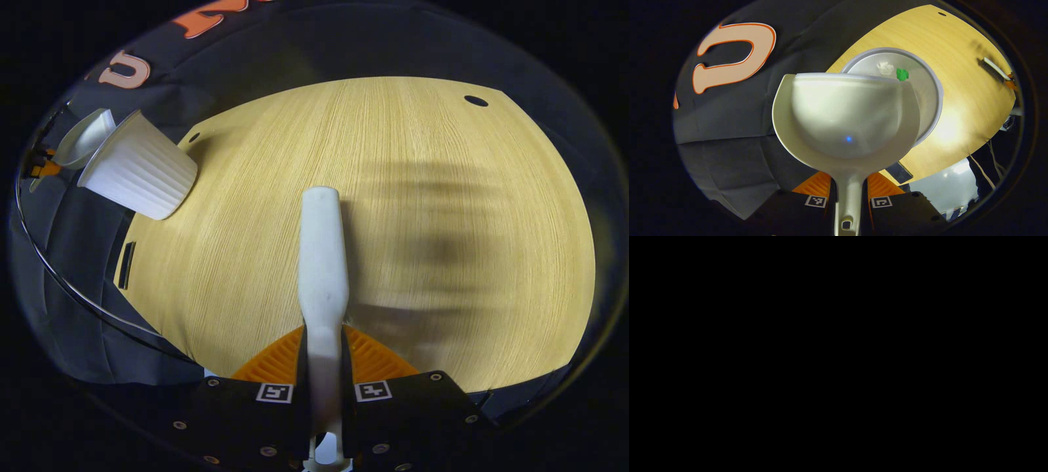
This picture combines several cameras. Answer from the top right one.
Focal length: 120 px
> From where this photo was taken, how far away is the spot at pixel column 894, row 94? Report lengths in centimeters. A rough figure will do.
14 cm
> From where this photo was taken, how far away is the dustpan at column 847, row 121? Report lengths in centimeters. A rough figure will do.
15 cm
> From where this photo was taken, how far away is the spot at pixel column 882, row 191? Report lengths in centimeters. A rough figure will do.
8 cm
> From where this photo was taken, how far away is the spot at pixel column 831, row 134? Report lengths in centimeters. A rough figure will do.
15 cm
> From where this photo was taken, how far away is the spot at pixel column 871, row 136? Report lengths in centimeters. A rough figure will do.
14 cm
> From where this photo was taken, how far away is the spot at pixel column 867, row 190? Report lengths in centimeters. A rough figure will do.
8 cm
